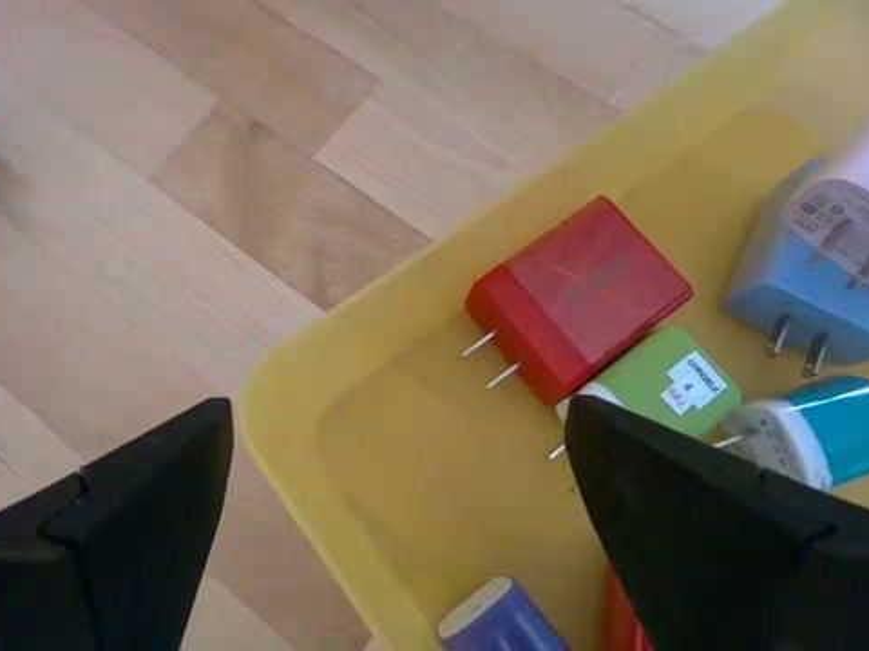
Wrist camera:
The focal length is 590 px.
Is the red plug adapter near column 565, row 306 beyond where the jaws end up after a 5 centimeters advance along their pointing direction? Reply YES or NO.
YES
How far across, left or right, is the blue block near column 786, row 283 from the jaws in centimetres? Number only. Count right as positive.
12.3
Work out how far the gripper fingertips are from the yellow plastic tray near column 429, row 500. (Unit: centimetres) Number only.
9.7
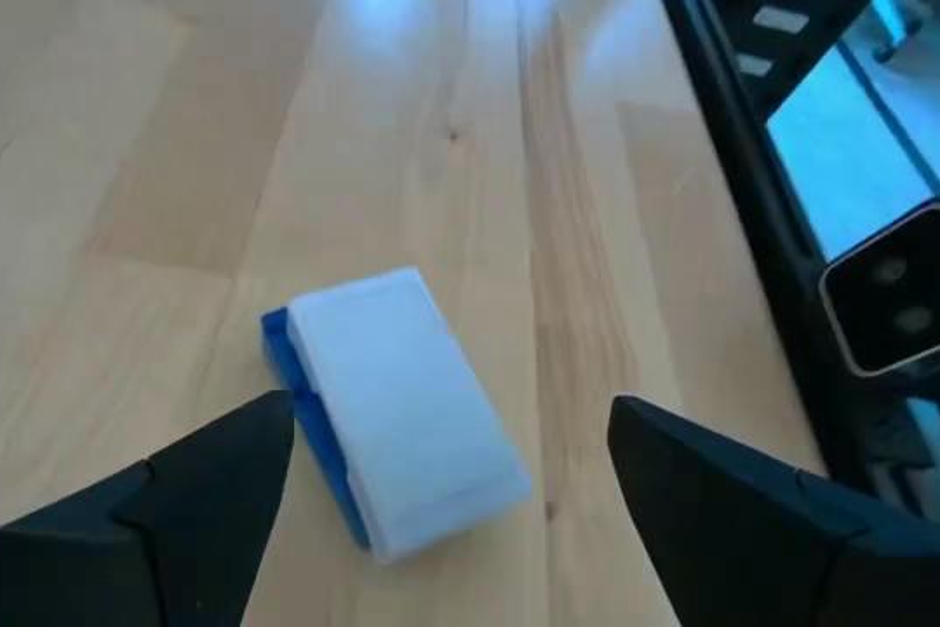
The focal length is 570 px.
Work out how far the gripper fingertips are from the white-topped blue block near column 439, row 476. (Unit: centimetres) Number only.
1.5
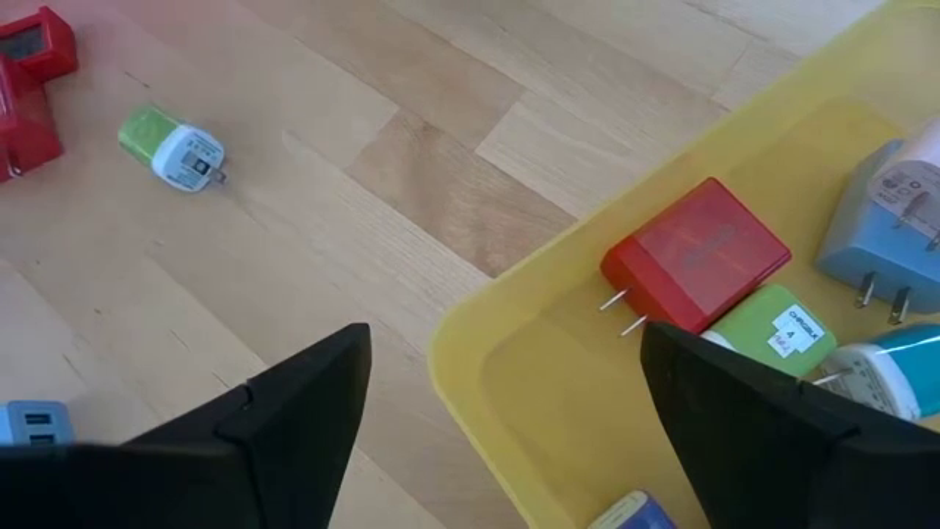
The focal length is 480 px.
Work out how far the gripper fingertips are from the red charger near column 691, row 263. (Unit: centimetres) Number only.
10.6
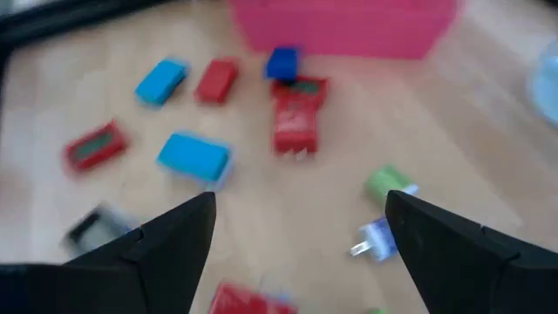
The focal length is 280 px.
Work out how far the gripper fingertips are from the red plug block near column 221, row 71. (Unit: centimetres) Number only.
27.1
